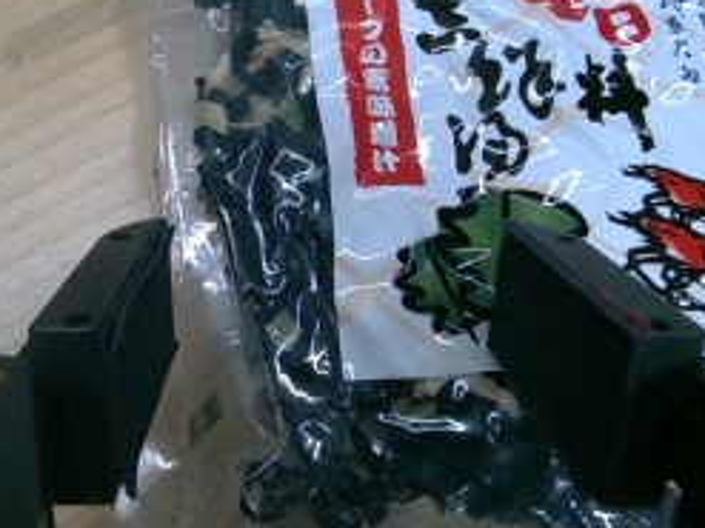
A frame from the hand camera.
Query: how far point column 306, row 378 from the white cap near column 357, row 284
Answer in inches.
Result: Not found
